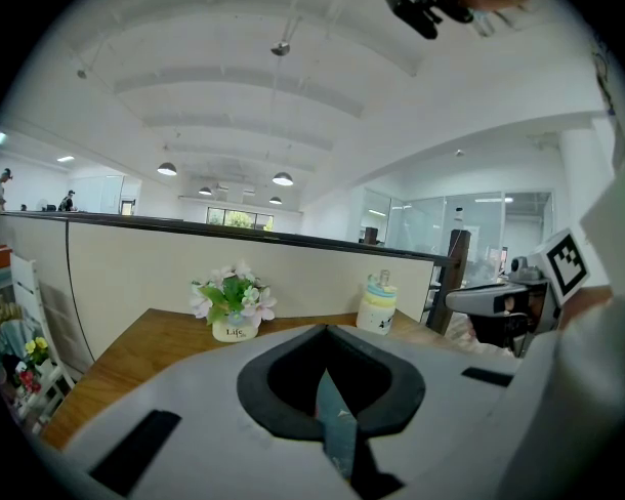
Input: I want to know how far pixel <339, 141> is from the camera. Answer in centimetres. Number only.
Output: 351.6
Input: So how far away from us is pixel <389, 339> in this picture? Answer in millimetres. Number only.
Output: 72
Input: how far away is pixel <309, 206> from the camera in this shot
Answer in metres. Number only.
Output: 5.225
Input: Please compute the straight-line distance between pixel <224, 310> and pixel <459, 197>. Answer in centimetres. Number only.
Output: 410.4
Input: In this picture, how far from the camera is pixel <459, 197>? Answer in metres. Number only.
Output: 2.381
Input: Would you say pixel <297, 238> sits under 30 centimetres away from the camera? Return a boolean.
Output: false
